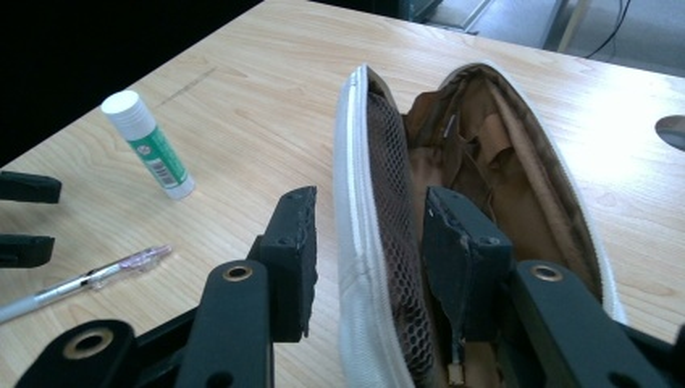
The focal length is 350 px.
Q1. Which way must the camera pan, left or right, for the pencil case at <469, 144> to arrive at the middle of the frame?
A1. right

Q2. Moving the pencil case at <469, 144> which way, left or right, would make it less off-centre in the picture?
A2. left

